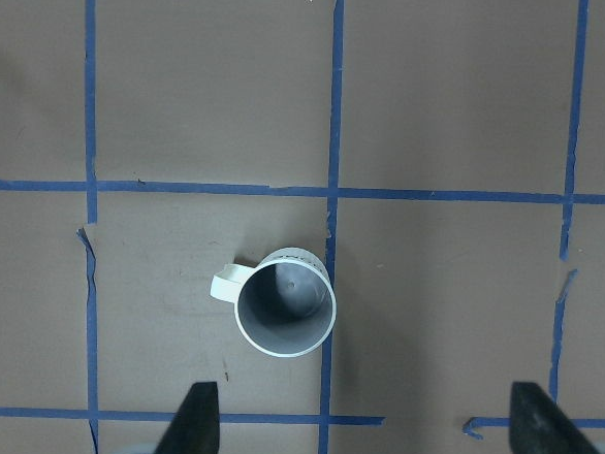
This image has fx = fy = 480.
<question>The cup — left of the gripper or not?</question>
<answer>Yes</answer>
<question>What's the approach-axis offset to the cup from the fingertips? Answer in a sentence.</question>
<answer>Projected onto the approach axis, the distance from the fingertips to the cup comes to 32.5 centimeters.</answer>
